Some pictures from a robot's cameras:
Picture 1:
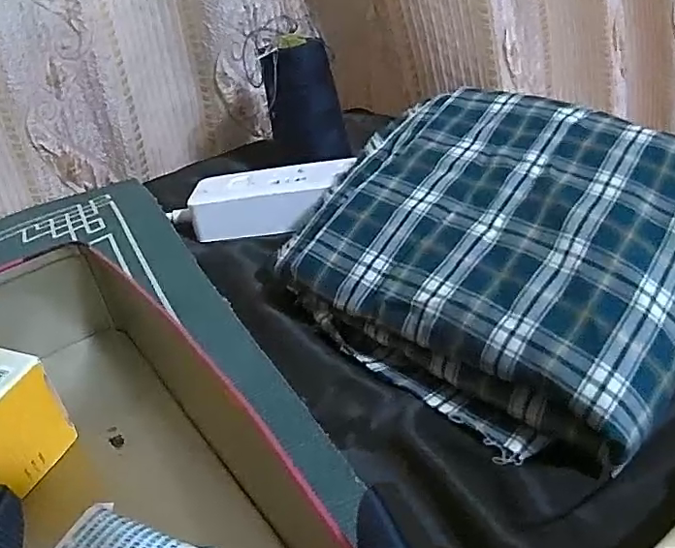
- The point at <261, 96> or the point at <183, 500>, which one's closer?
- The point at <183, 500>.
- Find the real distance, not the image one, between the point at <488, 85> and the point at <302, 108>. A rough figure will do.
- 161 mm.
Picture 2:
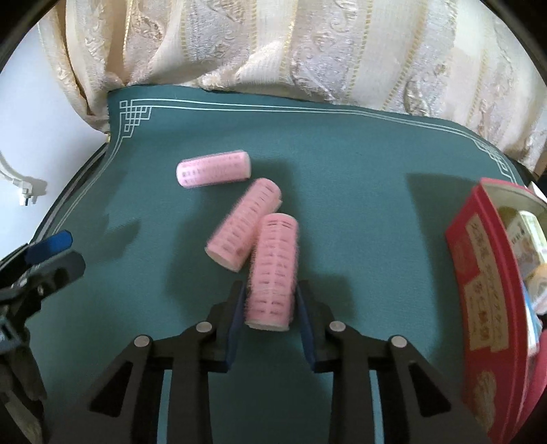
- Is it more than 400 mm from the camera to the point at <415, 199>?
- No.
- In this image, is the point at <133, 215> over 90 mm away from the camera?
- Yes.
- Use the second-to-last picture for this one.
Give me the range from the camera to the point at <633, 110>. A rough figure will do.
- 640 mm.
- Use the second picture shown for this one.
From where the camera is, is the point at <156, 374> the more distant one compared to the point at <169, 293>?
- No.
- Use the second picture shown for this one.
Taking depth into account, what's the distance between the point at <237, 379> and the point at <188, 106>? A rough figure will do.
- 408 mm.
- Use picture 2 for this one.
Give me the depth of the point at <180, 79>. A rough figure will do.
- 283 mm.
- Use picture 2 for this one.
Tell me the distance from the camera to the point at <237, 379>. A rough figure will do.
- 101 mm.
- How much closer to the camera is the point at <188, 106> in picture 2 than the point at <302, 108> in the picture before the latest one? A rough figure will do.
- 100 mm.
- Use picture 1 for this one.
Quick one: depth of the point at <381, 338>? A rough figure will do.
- 250 mm.
